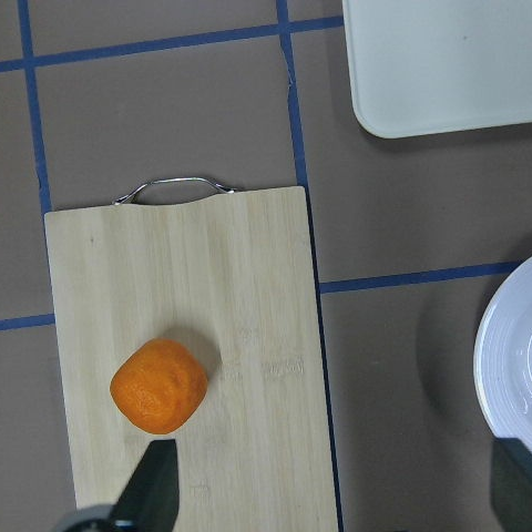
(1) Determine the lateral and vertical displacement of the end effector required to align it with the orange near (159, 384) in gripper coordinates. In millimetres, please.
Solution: 118 millimetres left; 62 millimetres down
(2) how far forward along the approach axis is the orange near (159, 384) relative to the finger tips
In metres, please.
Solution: 0.246 metres
